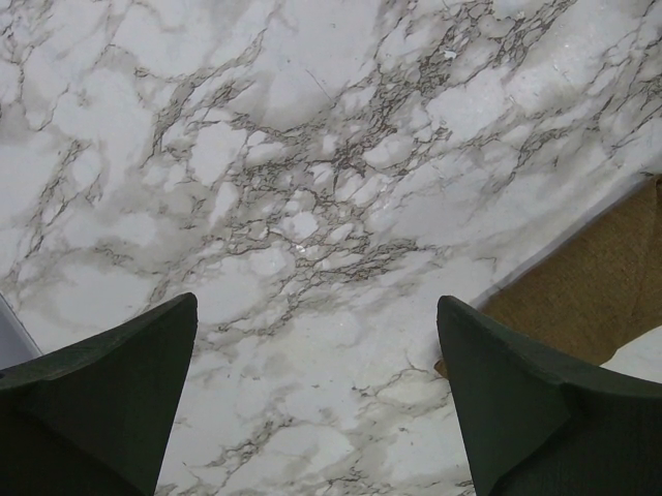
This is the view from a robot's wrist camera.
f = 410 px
**Question:** Determine whether the spot at pixel x=504, y=348 is positioned at a distance of less than 5.9 centimetres from the camera.
Options: Yes | No
**Answer:** No

**Question:** The spot at pixel x=171, y=28 — depth?
Options: 51.0 centimetres | 33.7 centimetres
**Answer:** 33.7 centimetres

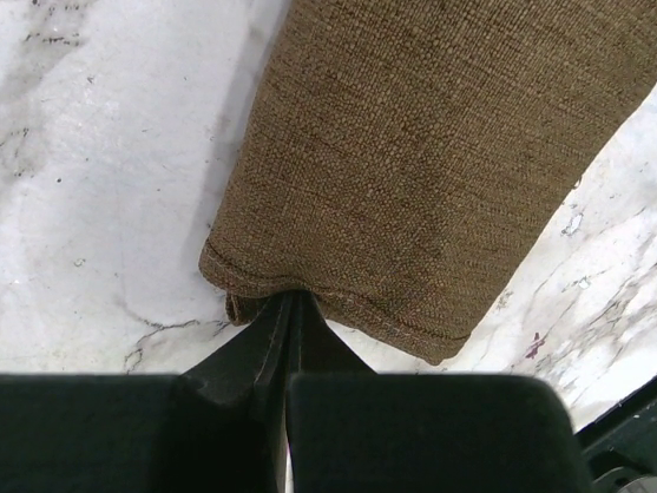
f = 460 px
**Question:** Determine whether the spot at pixel x=192, y=274 is positioned at a distance of less than 20 centimetres from the camera.
Options: Yes | No
**Answer:** Yes

**Question:** The spot at pixel x=309, y=163 — depth?
Options: 5.5 centimetres | 11.1 centimetres
**Answer:** 11.1 centimetres

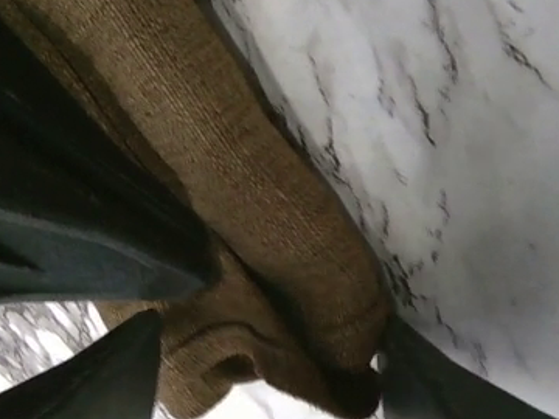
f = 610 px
**Question:** Determine whether the spot at pixel x=79, y=289 is positioned at a distance of less than 30 centimetres from the camera.
Options: Yes | No
**Answer:** Yes

**Question:** The spot at pixel x=303, y=202 — depth?
Options: 12.8 centimetres | 8.5 centimetres | 5.6 centimetres | 3.7 centimetres
**Answer:** 12.8 centimetres

